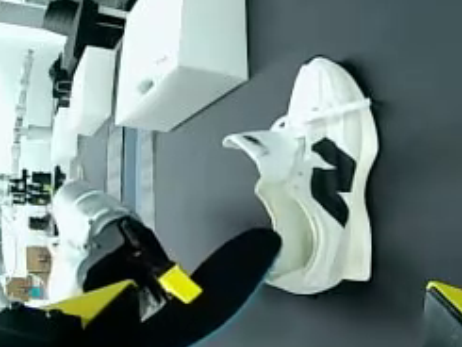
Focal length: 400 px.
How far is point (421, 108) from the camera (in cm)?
42.0
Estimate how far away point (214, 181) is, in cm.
77.1
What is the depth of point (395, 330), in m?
0.409
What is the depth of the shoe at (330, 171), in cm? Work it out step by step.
Physical size ~ 14.2 cm
Edges: (258, 195), (374, 158)
Apparent size = sqrt((374 - 258)**2 + (195 - 158)**2) = 122 px
Distance = focal length * physical size / apparent size = 400 * 14.2 / 122 = 46.6 cm
